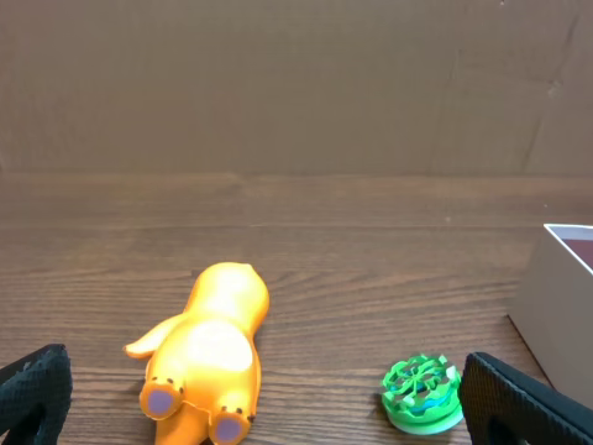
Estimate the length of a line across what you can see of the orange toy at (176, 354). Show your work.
Physical span ≈ 8.3 cm
Opposite edges: (127, 354), (256, 354)
Span in pixels = 256 − 127 = 129 px
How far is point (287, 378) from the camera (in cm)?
29.2
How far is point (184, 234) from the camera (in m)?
0.47
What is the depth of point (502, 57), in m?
0.53
